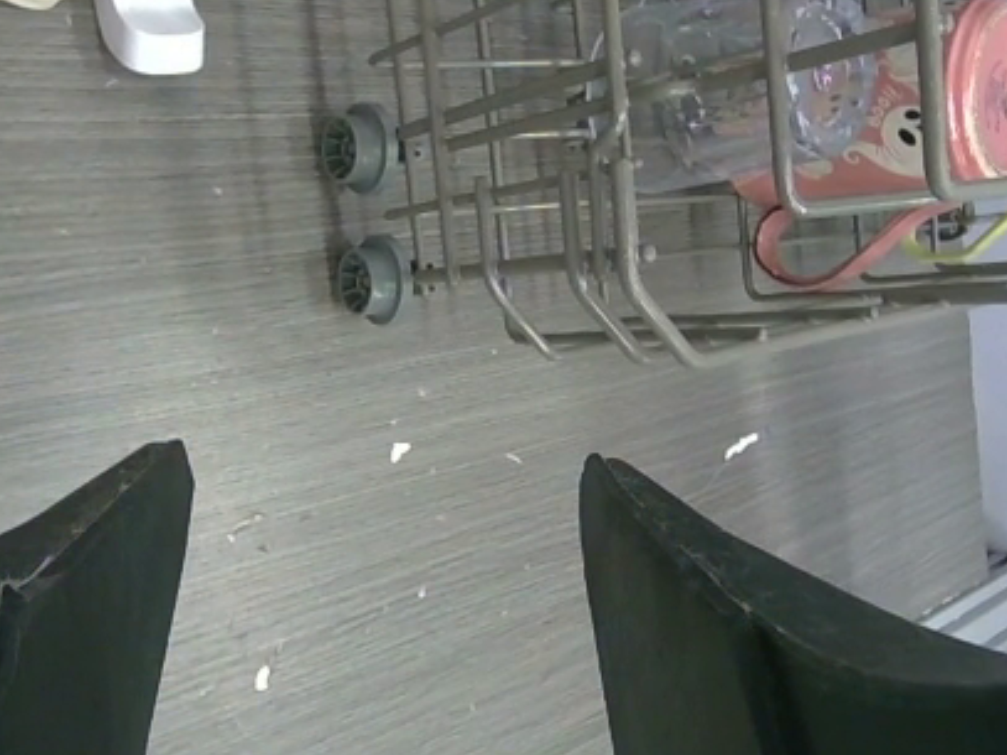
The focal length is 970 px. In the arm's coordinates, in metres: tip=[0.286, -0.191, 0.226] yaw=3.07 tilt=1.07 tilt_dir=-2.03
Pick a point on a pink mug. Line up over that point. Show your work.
Pink mug: pixel (998, 63)
Going straight down, the gripper lands at: (27, 441)
Error right in the picture ≈ 0.342 m
Error up in the picture ≈ 0.159 m
Picture right, in the arm's axes = (cos(yaw), sin(yaw)) = (cos(3.07), sin(3.07)) = (-0.997, 0.072)
Picture up, in the arm's axes = (-sin(yaw), cos(yaw)) = (-0.072, -0.997)
Move = error right × picture right + error up × picture up = 0.342 × (-0.997, 0.072) + 0.159 × (-0.072, -0.997) = (-0.352, -0.134) m
New position = tip + move = (0.286, -0.191) + (-0.352, -0.134) = (-0.066, -0.325) m
Length of the move = √((-0.352)² + (-0.134)²) = 0.377 m
Lined up already (within 0.02 m)? 0.377 ≥ 0.02, so no
